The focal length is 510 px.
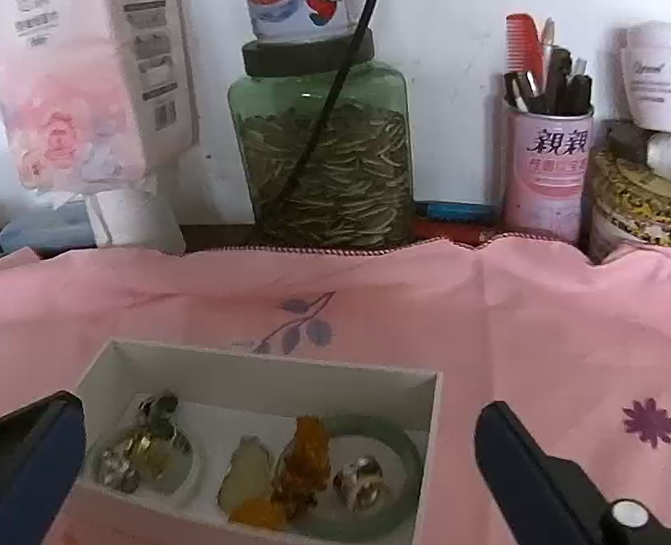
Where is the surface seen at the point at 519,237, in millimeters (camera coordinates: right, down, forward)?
(125, -24, 329)

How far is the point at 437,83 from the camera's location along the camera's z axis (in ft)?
1.167

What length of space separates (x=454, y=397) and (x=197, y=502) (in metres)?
0.149

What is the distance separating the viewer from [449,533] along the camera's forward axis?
20.7 cm

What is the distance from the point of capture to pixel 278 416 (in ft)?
0.897

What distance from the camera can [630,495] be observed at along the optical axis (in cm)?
20.3

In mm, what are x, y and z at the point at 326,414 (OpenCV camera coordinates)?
(-4, 76, 264)

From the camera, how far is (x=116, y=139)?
1.024 ft

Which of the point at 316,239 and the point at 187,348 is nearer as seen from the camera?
the point at 187,348

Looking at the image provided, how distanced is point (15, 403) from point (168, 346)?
0.139 m

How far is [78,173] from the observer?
0.325 metres

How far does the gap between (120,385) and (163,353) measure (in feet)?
0.128

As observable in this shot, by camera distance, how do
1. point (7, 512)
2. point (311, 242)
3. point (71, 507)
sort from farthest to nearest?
point (311, 242)
point (71, 507)
point (7, 512)

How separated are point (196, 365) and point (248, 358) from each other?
0.034 metres

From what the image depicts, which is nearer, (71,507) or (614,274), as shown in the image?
(71,507)

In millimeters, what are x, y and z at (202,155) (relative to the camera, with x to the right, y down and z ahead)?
(-117, -104, 432)

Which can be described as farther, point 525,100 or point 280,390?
point 525,100

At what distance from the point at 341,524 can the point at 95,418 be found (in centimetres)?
14.8

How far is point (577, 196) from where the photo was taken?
1.041 ft

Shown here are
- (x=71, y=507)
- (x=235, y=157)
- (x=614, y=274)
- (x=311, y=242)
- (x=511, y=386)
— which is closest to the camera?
(x=71, y=507)

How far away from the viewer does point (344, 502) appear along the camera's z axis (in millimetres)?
222

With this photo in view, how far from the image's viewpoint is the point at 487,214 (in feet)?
1.315

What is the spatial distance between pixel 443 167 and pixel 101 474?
327mm
